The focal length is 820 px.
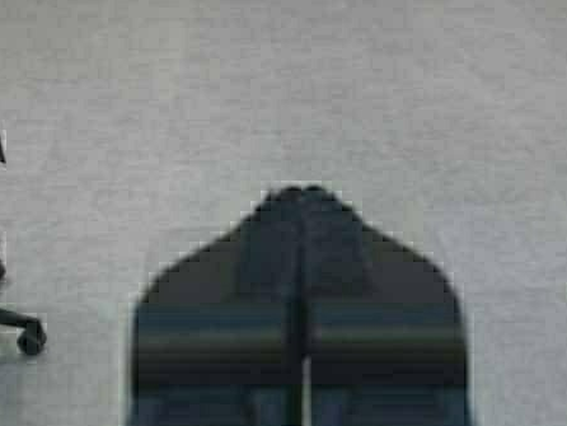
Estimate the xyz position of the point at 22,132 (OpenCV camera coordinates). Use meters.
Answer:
(-0.922, -0.285, 2.959)

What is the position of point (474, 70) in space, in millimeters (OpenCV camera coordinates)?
(756, -565, 3215)

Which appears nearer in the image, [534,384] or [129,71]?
[534,384]

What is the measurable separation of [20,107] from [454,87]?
1641mm

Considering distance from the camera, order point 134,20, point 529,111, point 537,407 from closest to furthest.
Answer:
1. point 537,407
2. point 529,111
3. point 134,20

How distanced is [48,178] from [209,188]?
0.53 m

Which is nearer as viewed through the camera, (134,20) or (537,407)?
(537,407)

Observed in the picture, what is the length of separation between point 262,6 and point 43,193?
73.98 inches

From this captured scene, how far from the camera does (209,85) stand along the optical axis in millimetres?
3211

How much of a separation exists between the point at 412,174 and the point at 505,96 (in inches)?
27.51

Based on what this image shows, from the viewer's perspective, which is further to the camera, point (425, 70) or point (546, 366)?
point (425, 70)

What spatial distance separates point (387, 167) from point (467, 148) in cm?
28.8

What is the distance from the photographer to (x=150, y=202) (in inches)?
97.64

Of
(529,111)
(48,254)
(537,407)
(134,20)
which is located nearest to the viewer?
(537,407)

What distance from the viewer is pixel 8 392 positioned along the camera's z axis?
6.084ft

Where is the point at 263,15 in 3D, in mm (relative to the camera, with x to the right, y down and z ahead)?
(-98, -947, 3927)

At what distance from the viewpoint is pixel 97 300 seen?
2096 millimetres

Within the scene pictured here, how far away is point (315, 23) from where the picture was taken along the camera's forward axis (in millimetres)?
3789

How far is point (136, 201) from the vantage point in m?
2.49

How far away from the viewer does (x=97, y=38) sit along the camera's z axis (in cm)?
378.2

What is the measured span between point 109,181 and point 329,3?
188.7 centimetres

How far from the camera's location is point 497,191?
2414 millimetres

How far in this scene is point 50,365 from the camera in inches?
75.33
